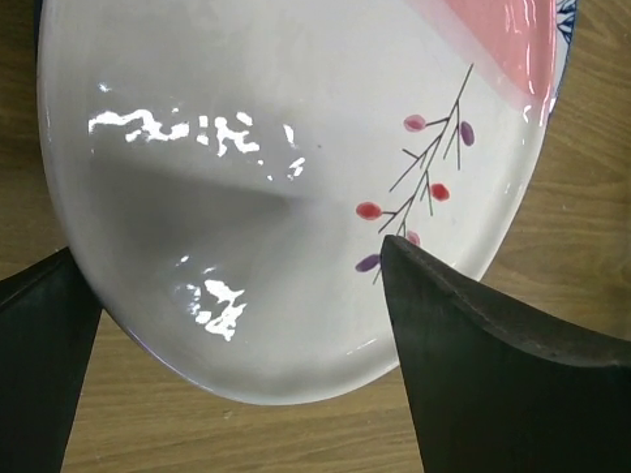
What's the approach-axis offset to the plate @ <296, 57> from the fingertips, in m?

0.042 m

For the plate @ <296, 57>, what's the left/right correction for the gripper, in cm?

1.5 cm right

